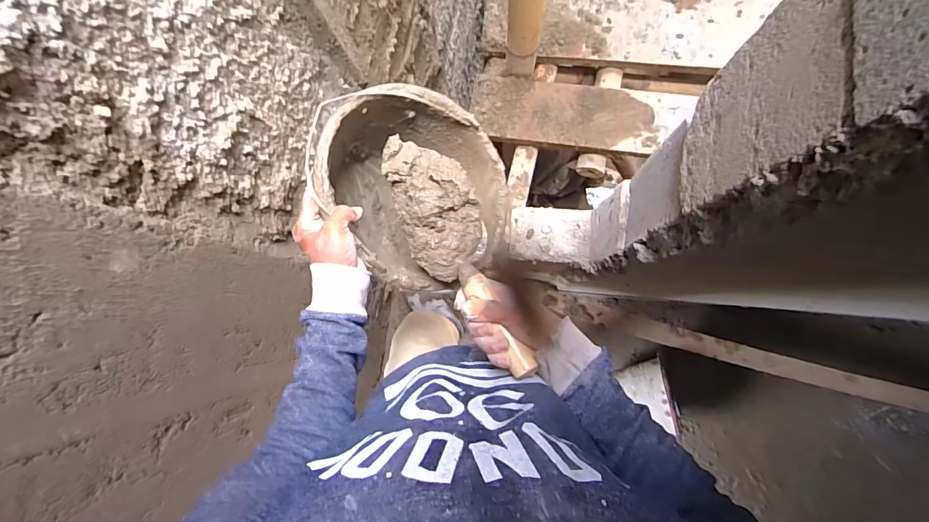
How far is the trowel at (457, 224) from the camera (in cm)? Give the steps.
Endpoints: (432, 150), (514, 375)
Real size ≈ 28.1 cm
Size in the image = √((514 - 432)² + (375 - 150)²) = 239 px
Focal length ≈ 430 px
Depth = focal length × real size / size in the image = 430 × 28.1 / 239 = 50.6 cm
